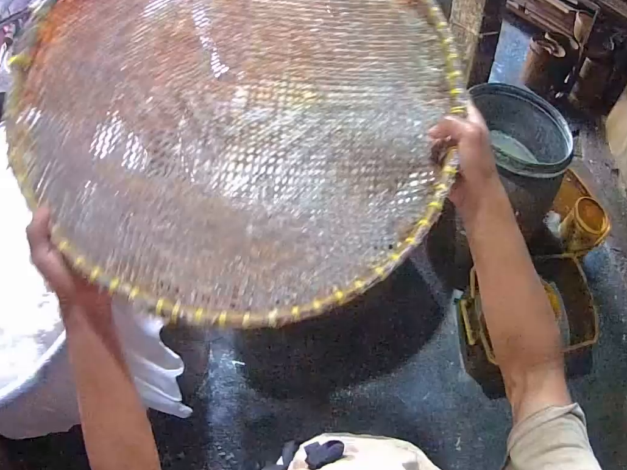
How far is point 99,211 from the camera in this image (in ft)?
1.205

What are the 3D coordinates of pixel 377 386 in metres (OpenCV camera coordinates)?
(0.253, 0.592, 1.368)

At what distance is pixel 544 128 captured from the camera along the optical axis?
1.177 metres

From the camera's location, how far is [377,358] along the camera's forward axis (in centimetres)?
143.2

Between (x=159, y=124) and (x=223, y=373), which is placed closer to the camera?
(x=159, y=124)

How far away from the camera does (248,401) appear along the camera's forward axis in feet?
4.356

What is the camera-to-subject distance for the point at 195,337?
1.413m

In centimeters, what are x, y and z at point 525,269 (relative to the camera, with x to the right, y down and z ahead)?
(22.3, 4.1, 34.9)

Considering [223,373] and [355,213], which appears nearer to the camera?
[355,213]

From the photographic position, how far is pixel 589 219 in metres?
1.271

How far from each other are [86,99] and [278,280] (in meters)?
0.336

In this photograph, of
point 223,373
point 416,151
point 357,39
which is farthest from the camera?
point 223,373

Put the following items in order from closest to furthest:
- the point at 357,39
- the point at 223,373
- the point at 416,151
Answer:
the point at 416,151 < the point at 357,39 < the point at 223,373

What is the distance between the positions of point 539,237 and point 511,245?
4.054 ft

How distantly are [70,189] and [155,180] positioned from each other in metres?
0.104

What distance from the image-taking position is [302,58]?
0.468 meters

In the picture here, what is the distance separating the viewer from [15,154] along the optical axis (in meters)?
0.304

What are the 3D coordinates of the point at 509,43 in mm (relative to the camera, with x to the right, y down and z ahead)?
(1842, -1689, 2780)

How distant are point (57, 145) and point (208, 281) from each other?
0.248 m

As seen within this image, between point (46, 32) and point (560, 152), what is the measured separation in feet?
5.074

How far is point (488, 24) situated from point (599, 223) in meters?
0.947

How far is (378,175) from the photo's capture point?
420mm
